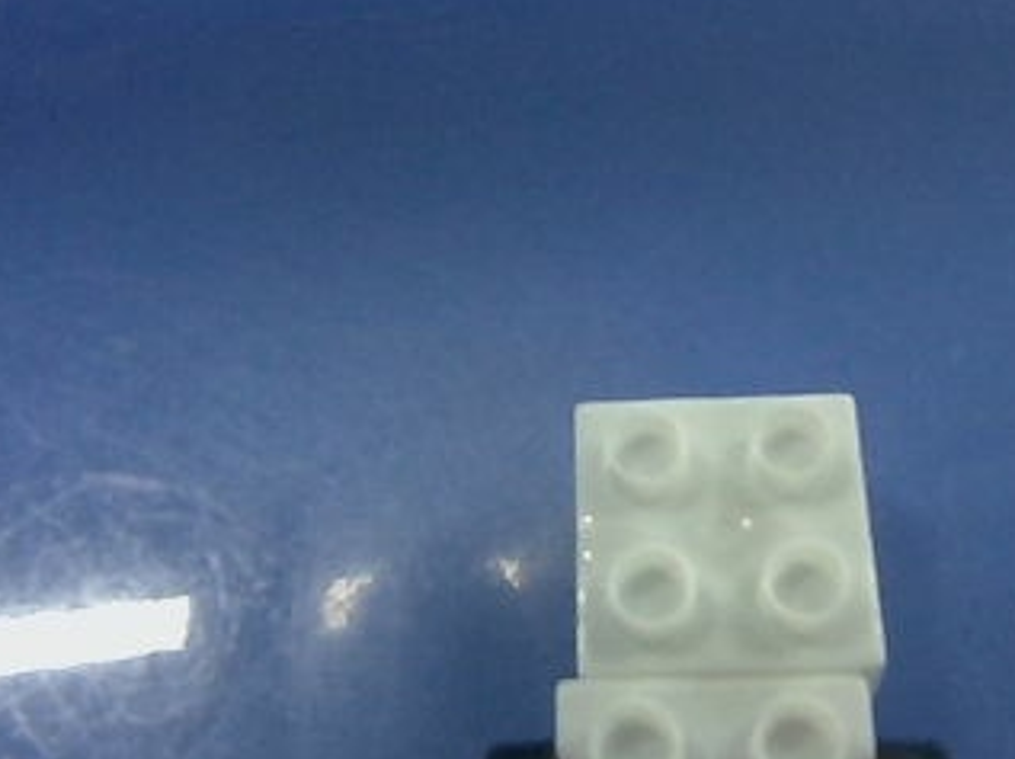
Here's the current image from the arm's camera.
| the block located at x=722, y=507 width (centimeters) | 3.1 |
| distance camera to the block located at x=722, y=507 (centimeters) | 15.9 |
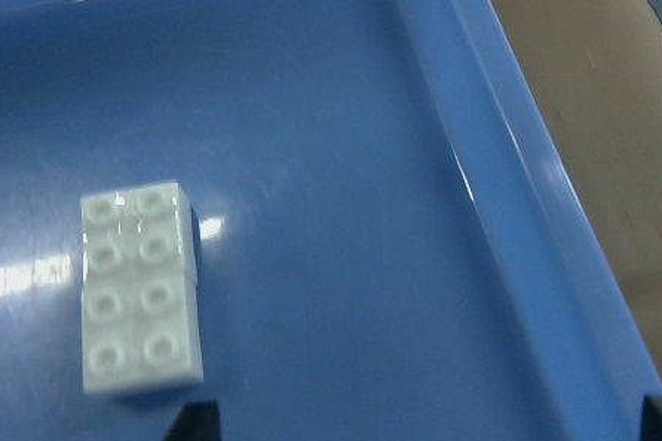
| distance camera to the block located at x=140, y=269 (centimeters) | 21.7 |
